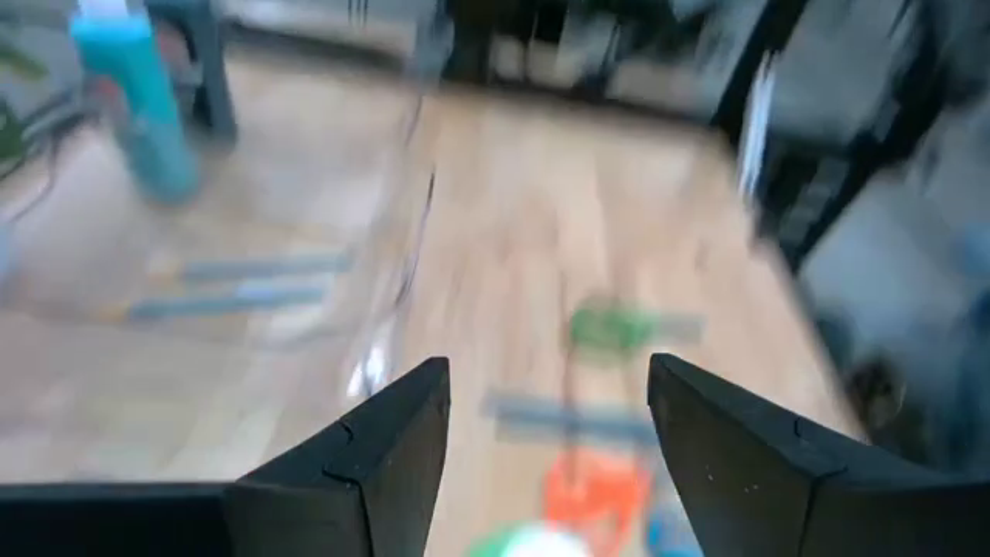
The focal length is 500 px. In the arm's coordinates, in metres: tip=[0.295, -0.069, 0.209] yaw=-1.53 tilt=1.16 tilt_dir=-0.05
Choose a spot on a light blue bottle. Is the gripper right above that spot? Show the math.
Light blue bottle: at (112, 30)
Spot straight below the gripper: below the image
Error right in the image ≈ -0.269 m
Error up in the image ≈ 0.305 m
Image right, in the arm's axes = (cos(yaw), sin(yaw)) = (cos(-1.53), sin(-1.53)) = (0.041, -0.999)
Image up, in the arm's axes = (-sin(yaw), cos(yaw)) = (0.999, 0.041)
Move = error right × image right + error up × image up = -0.269 × (0.041, -0.999) + 0.305 × (0.999, 0.041) = (0.294, 0.281) m
New position = tip + move = (0.295, -0.069) + (0.294, 0.281) = (0.589, 0.212) m
Distance to move = √(0.294² + 0.281²) = 0.407 m
Lined up (within 0.02 m)? 0.407 ≥ 0.02, so no
